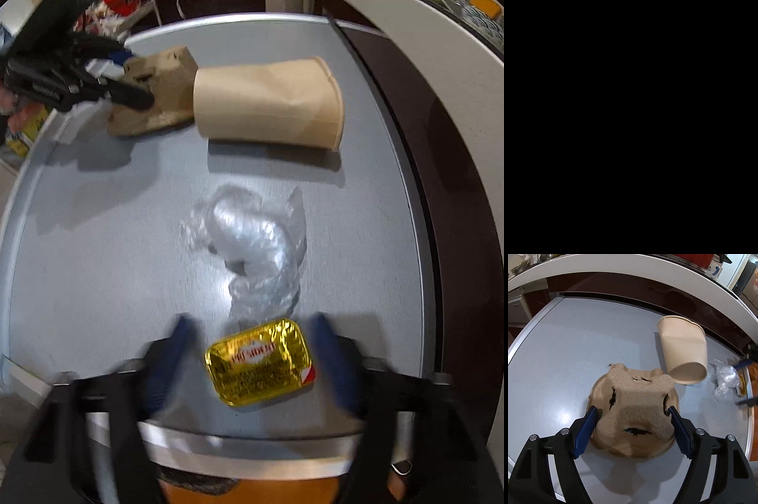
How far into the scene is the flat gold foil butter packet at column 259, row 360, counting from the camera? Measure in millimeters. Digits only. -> 92
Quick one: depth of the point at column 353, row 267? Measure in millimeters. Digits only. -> 114
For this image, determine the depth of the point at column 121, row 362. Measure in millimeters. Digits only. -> 106
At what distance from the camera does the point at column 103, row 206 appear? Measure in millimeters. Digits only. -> 135
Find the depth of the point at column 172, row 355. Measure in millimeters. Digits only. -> 83
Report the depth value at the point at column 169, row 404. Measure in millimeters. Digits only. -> 99
